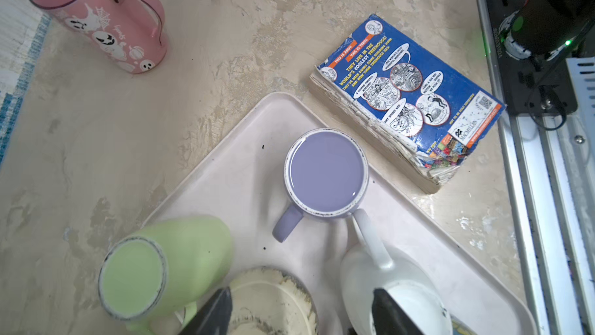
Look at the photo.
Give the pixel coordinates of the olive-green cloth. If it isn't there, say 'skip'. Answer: skip
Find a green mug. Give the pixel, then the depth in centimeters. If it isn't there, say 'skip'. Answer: (162, 268), 17.0 centimeters
